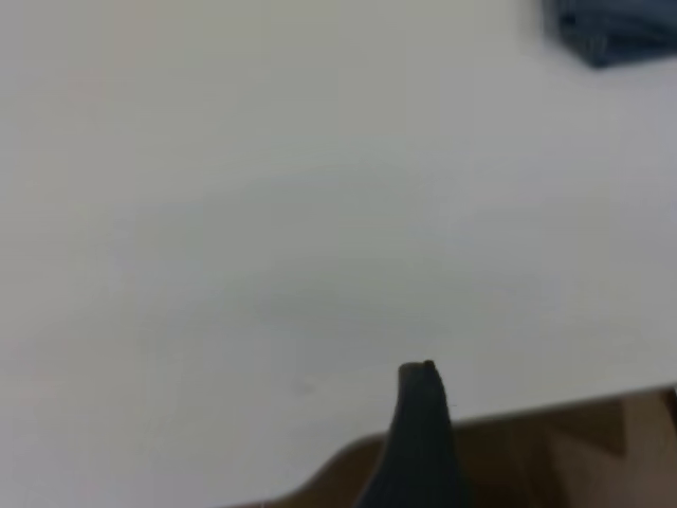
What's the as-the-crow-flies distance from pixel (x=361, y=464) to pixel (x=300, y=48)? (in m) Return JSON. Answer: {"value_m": 0.334}
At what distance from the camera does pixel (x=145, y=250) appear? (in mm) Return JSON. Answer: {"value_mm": 438}
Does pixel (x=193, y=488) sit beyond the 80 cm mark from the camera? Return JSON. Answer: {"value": false}
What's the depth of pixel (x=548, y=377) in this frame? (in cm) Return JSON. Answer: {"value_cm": 39.2}
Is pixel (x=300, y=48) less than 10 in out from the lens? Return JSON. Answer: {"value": false}
